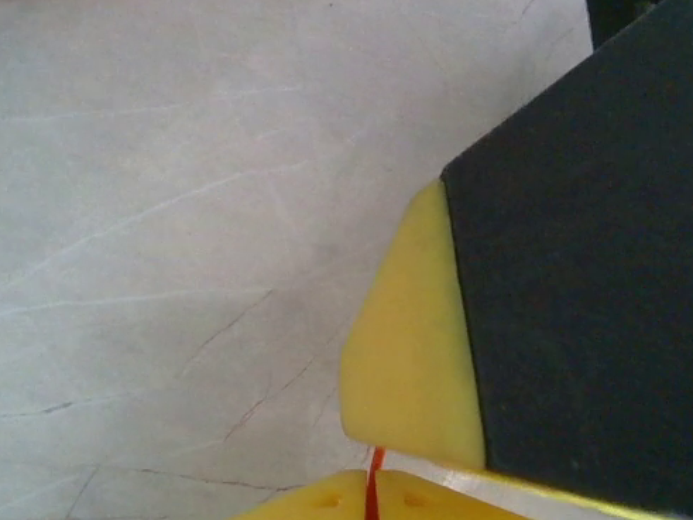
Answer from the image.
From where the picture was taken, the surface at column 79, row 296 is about 0.111 m away.
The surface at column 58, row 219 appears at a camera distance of 0.112 m.
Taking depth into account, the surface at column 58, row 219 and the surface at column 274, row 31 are 0.063 m apart.
